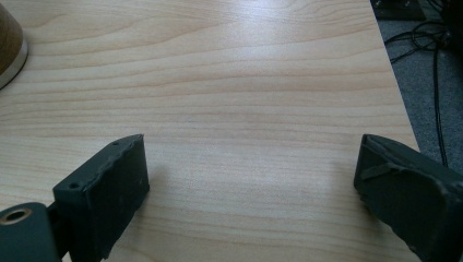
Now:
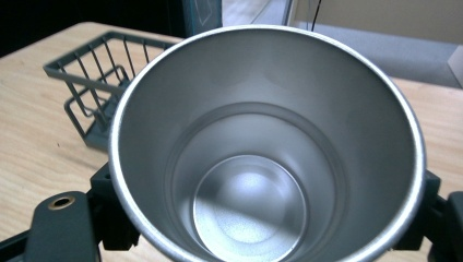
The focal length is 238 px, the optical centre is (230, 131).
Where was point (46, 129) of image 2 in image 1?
out of view
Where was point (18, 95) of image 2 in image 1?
out of view
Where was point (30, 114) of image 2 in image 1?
out of view
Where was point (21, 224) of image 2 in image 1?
out of view
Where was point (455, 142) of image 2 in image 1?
out of view
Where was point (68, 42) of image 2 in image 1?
out of view
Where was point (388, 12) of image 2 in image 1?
out of view
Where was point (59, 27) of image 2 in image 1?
out of view
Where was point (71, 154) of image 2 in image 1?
out of view
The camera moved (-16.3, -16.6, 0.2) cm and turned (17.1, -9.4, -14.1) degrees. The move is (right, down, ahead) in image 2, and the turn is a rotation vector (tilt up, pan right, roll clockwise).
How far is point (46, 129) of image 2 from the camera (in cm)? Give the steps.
Match in image 1: out of view, so can't triangulate
Depth: about 30.2 cm
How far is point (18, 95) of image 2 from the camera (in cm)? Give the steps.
Match in image 1: out of view, so can't triangulate
Depth: about 35.3 cm
